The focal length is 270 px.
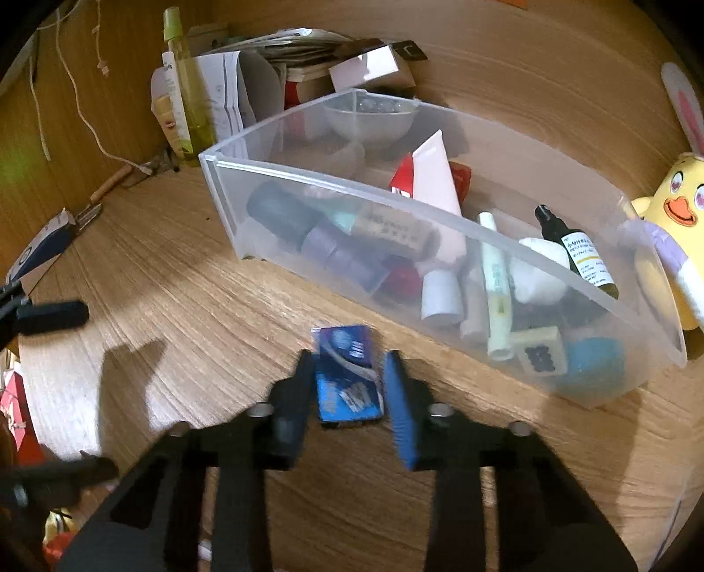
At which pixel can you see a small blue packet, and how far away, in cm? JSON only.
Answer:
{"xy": [348, 374], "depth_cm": 11.7}

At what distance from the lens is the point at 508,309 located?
9.2 centimetres

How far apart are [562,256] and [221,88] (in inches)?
12.50

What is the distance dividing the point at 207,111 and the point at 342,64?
16.3 centimetres

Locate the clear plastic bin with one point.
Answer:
(352, 185)

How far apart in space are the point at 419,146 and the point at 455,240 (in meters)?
0.167

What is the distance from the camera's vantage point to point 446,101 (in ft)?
0.800

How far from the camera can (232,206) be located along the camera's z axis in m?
0.136

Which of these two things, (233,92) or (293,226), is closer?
(293,226)

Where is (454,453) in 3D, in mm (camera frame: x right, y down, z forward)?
(28, 41, 58)

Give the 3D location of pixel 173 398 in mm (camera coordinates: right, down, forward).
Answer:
(-91, 56, 115)

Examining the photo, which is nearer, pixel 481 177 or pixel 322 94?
pixel 481 177

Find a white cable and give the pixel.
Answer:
[82,117]

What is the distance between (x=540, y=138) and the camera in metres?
0.211

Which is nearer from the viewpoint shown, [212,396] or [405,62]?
[212,396]

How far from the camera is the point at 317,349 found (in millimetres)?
124

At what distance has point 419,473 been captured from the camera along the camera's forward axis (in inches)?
3.79

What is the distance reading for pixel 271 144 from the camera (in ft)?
0.479

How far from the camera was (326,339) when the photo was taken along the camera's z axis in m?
0.128

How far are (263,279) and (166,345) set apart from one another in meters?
0.074
